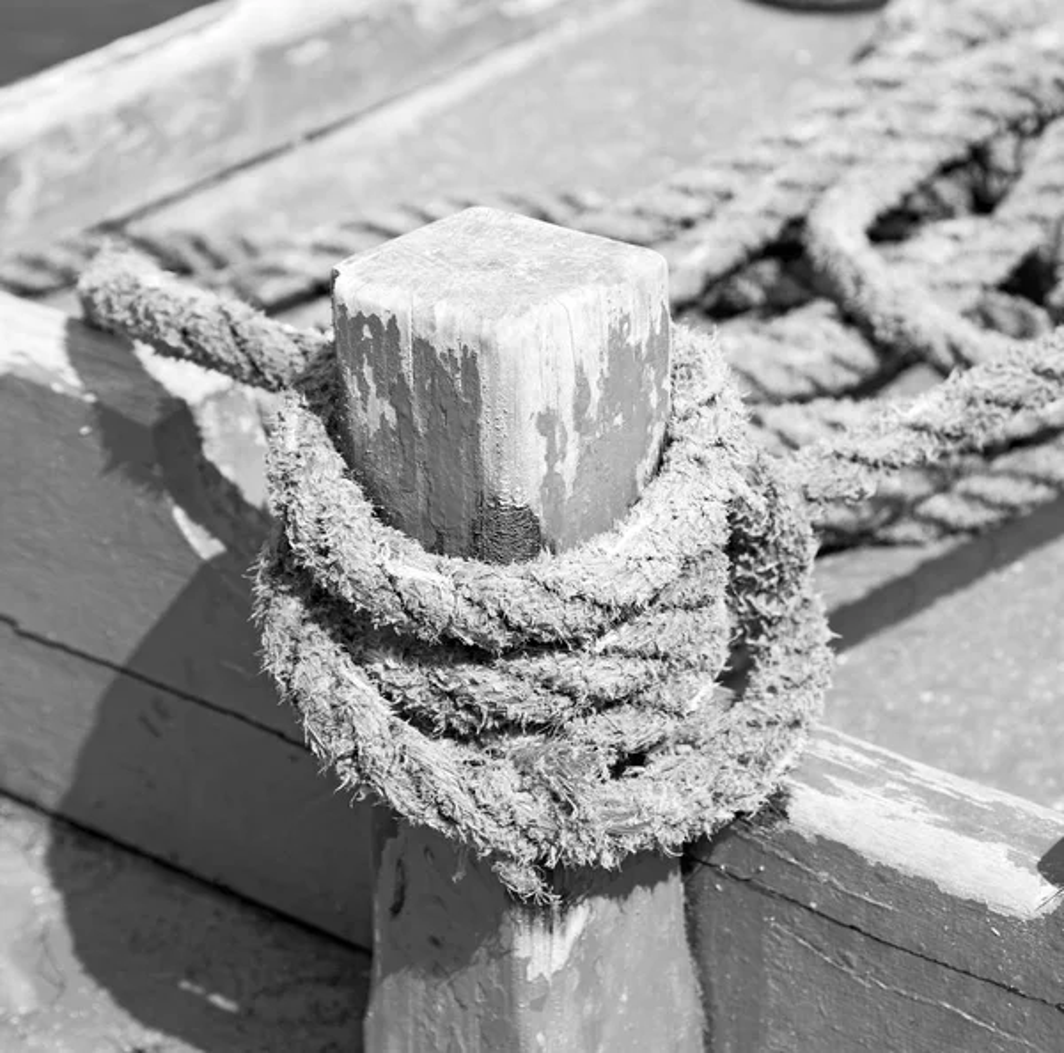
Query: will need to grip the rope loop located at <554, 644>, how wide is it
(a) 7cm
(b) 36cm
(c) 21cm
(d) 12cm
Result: (c) 21cm
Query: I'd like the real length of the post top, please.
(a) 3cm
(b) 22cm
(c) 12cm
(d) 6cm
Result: (c) 12cm
